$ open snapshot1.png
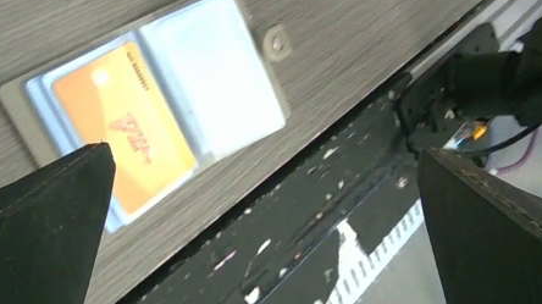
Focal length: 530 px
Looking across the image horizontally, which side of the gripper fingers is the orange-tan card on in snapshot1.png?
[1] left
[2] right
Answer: [1] left
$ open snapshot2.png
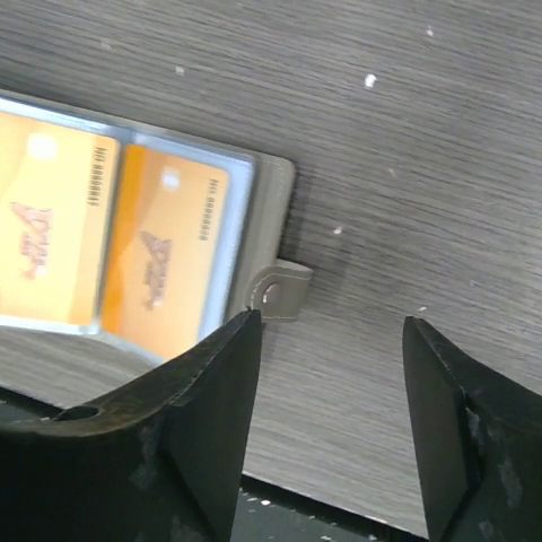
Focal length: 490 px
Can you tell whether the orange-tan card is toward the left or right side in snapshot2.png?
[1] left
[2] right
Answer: [1] left
